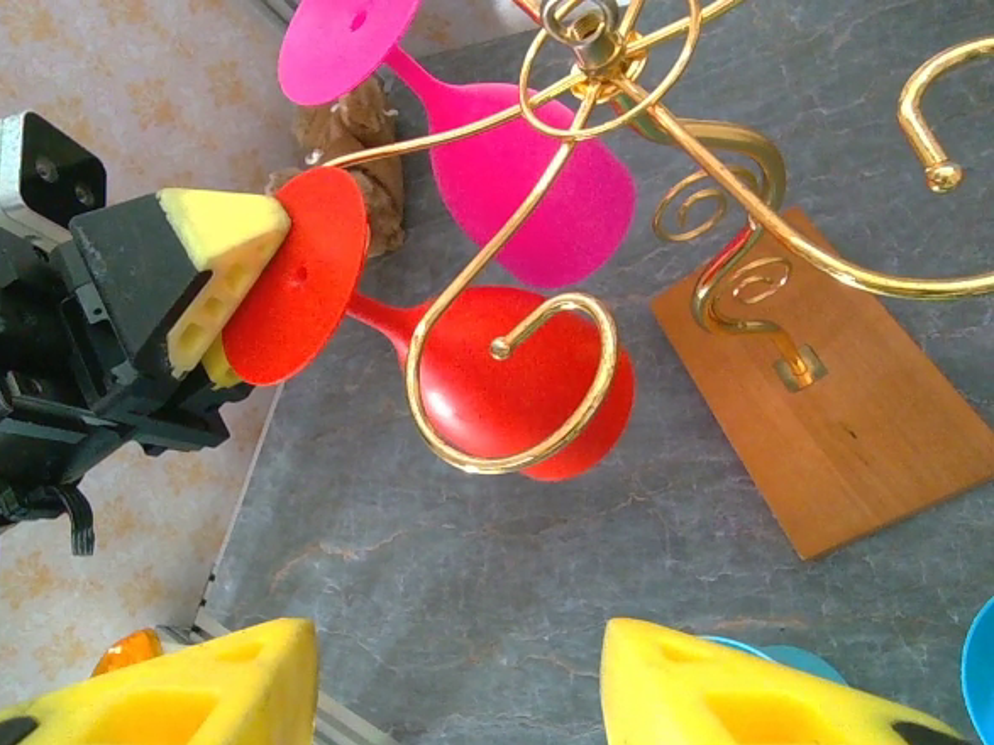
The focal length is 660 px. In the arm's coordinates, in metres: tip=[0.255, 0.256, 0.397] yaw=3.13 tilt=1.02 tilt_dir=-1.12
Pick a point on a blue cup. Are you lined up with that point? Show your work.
Blue cup: pixel (796, 652)
Going straight down, the gripper lands at: (852, 675)
Error right in the picture ≈ -0.026 m
Error up in the picture ≈ 0.013 m
Picture right, in the arm's axes = (cos(yaw), sin(yaw)) = (cos(3.13), sin(3.13)) = (-1.000, 0.012)
Picture up, in the arm's axes = (-sin(yaw), cos(yaw)) = (-0.012, -1.000)
Move = error right * picture right + error up * picture up = -0.026 * (-1.000, 0.012) + 0.013 * (-0.012, -1.000) = (0.026, -0.013) m
New position = tip + move = (0.255, 0.256) + (0.026, -0.013) = (0.281, 0.243) m
Distance to move = sqrt(0.026^2 + (-0.013)^2) = 0.029 m
Lined up (within 0.02 m)? 0.029 >= 0.02, so no
